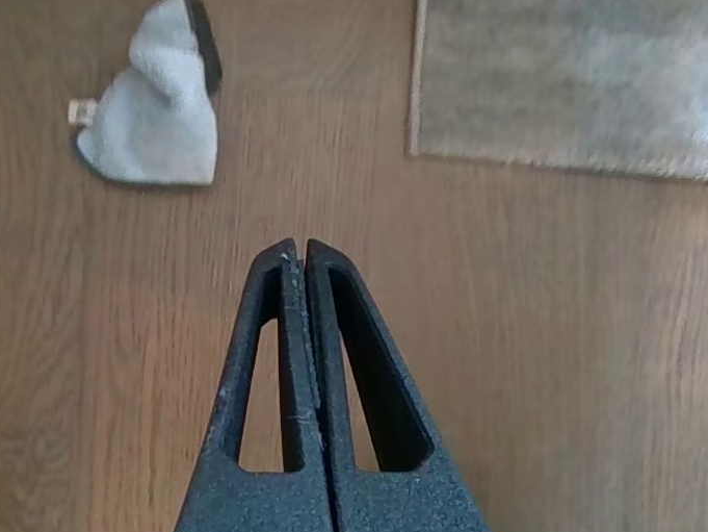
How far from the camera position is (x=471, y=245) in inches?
25.14

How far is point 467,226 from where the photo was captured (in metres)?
0.638

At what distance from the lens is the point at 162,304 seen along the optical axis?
23.00 inches

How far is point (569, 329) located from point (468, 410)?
0.386ft

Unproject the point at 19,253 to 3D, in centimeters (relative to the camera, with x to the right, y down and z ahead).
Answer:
(-29.4, -1.2, 55.9)

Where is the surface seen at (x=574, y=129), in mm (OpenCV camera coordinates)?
(191, -120, 649)

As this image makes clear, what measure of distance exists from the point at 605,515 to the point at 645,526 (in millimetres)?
38

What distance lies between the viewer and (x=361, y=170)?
0.623m

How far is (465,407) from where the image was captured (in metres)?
0.631

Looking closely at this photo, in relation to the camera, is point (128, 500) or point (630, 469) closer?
point (128, 500)

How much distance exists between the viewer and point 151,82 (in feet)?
1.710

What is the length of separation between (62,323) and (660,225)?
54.6 cm

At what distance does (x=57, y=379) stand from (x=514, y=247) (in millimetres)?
425

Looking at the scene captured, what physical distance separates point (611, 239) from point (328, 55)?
306 mm

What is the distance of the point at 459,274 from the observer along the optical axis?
2.085 ft

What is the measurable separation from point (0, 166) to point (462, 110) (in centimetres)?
41.0

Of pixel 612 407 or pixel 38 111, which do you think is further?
pixel 612 407

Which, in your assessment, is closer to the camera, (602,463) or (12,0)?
(12,0)

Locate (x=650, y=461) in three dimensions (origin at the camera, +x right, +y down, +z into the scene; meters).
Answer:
(0.265, 0.180, 0.661)

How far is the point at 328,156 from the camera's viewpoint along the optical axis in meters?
0.617

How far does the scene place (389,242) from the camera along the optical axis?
0.625 metres
